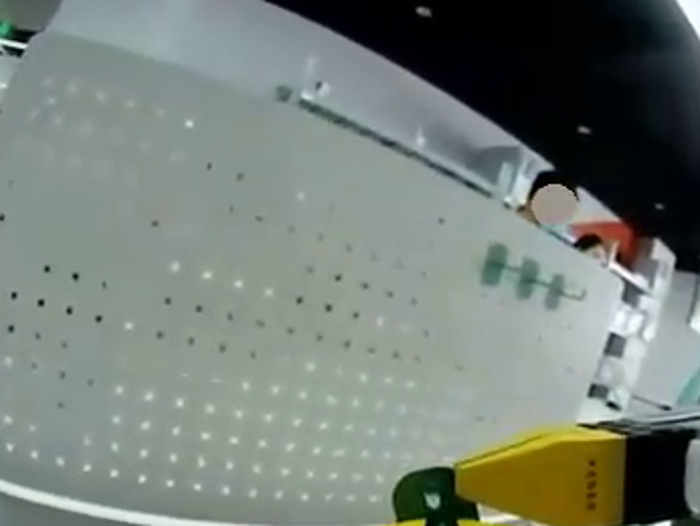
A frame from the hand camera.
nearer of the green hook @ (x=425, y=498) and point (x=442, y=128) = green hook @ (x=425, y=498)
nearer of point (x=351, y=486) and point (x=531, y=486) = point (x=531, y=486)
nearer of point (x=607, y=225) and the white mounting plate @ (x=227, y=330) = white mounting plate @ (x=227, y=330)
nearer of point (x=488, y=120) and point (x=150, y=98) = point (x=150, y=98)
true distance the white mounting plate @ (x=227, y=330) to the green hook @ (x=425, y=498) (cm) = 24.6
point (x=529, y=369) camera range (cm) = 45.2
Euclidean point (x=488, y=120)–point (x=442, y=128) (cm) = 46.3
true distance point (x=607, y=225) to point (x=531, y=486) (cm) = 486.5
